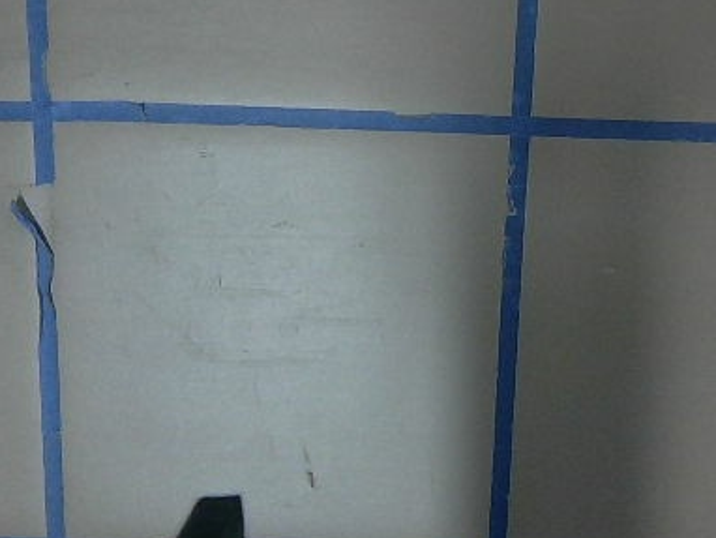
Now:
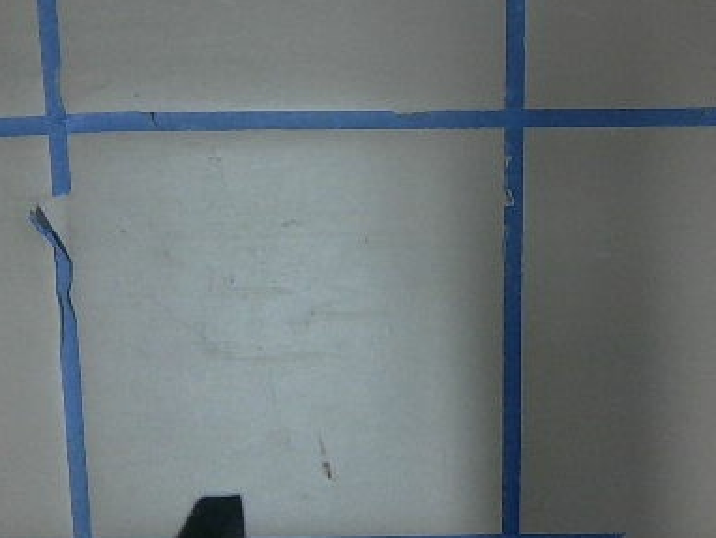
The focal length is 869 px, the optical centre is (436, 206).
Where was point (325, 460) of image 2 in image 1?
[308, 468]
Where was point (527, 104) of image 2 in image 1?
[534, 111]
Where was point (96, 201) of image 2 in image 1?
[81, 192]
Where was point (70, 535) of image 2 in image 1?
[43, 533]
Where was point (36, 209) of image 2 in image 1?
[18, 198]
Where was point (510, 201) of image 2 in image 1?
[512, 211]
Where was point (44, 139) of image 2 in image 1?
[28, 126]
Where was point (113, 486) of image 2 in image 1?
[89, 486]
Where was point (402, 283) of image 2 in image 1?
[395, 291]
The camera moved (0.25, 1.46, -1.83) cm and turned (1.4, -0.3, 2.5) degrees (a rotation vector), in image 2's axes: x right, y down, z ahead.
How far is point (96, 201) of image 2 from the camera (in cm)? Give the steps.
In image 1: (81, 192)
Lens distortion: small
Without the rotation = (81, 192) rotated by (-1.4, 0.3, -2.5) degrees = (86, 229)
Disparity in y = 229 - 201 = 28 px
Pixels from centre = 229 - 206 = 23 px
Depth = (focal length · move down - pixels from centre · move ahead) / disparity = (869 · 1.46 - 23 · (-1.83)) / 28 = (1268.74 - (-42.09)) / 28 = 1310.83 / 28 = 46.8 cm
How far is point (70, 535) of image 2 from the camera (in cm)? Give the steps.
In image 1: (43, 533)
Lens distortion: small
Without the rotation = (43, 533) rotated by (-1.4, 0.3, -2.5) degrees = (60, 574)
Disparity in y = 574 - 535 = 39 px
Pixels from centre = 574 - 206 = 368 px
Depth = (focal length · move down - pixels from centre · move ahead) / disparity = (869 · 1.46 - 368 · (-1.83)) / 39 = (1268.74 - (-673.44)) / 39 = 1942.18 / 39 = 49.8 cm
